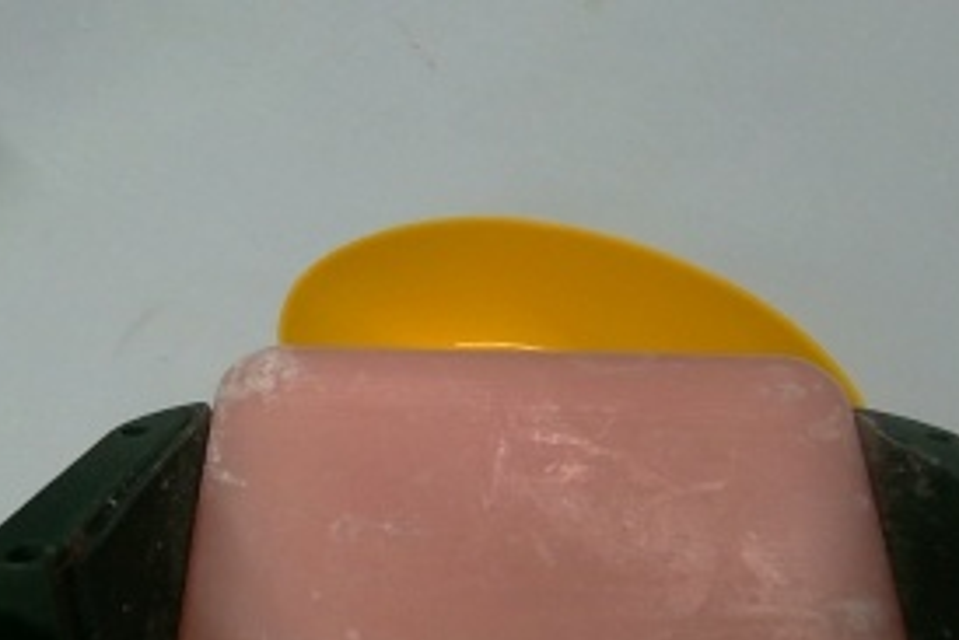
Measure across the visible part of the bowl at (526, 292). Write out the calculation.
Physical size ≈ 10.8 cm
Edges: (305, 271), (796, 322)
Apparent size = √((796 - 305)² + (322 - 271)²) = 494 px
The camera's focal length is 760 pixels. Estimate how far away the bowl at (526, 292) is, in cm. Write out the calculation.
Distance = focal length · physical size / apparent size = 760 · 10.8 / 494 = 16.6 cm
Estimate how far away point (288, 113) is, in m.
0.293
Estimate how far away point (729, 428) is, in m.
0.083
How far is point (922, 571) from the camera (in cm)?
8.0
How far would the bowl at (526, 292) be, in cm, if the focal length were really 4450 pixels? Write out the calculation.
Distance = focal length · physical size / apparent size = 4450 · 10.8 / 494 = 97.3 cm
